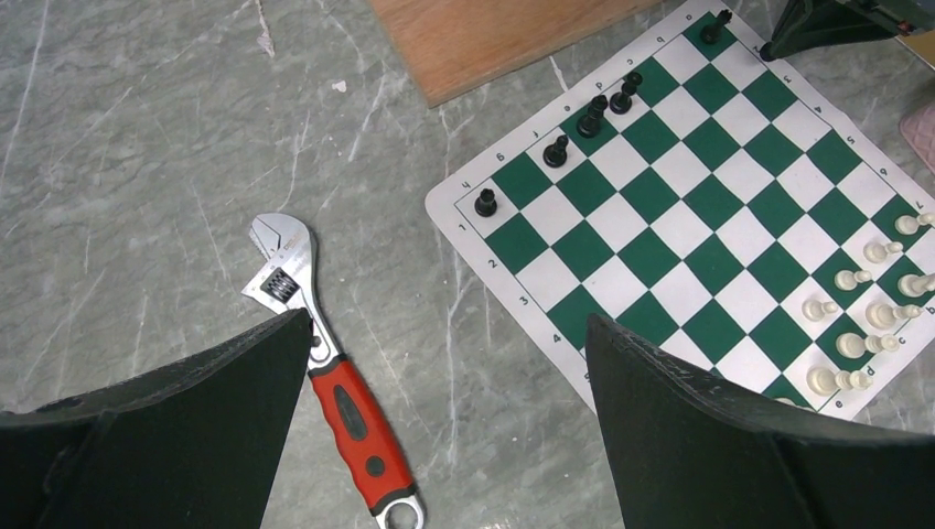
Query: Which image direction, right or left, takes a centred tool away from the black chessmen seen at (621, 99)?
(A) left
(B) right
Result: (A)
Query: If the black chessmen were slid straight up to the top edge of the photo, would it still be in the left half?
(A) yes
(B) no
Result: (B)
